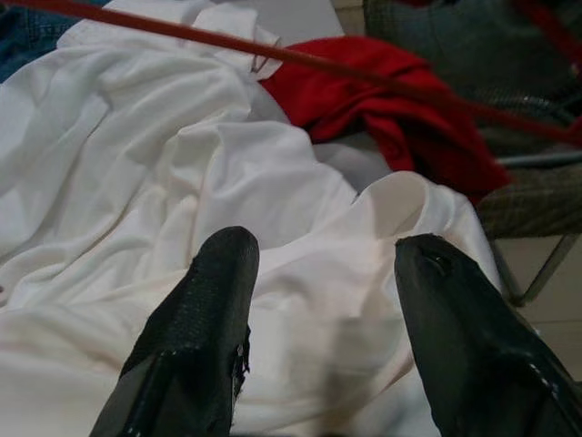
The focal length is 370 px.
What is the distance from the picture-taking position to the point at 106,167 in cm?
18.4

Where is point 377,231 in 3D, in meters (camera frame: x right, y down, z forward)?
(0.041, 0.006, 0.177)

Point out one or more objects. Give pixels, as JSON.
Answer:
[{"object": "red bar", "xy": [183, 31]}]

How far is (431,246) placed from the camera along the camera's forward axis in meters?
0.09

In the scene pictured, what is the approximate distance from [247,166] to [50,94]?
0.11 m

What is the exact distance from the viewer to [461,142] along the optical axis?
10.87 inches

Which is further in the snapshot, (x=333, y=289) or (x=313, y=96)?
(x=313, y=96)

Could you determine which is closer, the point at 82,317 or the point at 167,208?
the point at 82,317

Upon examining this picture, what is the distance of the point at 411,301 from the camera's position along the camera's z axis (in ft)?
0.29

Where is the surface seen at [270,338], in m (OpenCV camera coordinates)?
(-0.009, 0.047, 0.144)

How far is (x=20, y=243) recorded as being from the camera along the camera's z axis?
181 mm

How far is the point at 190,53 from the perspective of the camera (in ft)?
0.66

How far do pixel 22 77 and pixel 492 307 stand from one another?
0.23 meters

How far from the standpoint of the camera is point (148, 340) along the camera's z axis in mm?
63

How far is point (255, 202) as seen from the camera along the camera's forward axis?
174mm

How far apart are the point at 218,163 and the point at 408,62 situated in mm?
212

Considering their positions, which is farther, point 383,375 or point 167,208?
point 167,208

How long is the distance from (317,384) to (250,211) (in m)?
0.08
